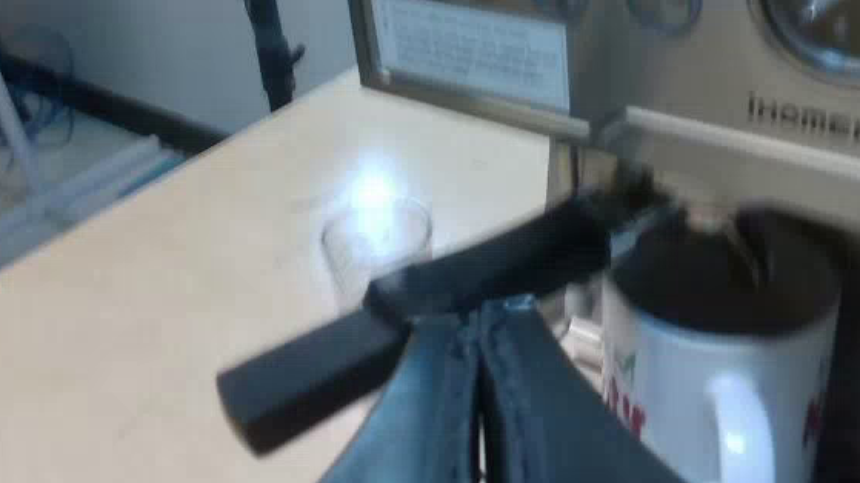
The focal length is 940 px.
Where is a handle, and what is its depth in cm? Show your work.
Position in the image: (742, 416)
Opposite edges: (719, 446), (771, 441)
Size in the image = sqrt((771 - 719)^2 + (446 - 441)^2) = 52 px
Real size: about 1.5 cm
Distance from the camera = focal length * real size / size in the image = 940 * 1.5 / 52 = 27.1 cm
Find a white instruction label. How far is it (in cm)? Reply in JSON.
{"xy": [490, 53], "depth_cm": 26.4}
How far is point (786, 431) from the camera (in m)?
0.325
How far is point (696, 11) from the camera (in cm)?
22.0
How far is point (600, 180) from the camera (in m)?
0.293
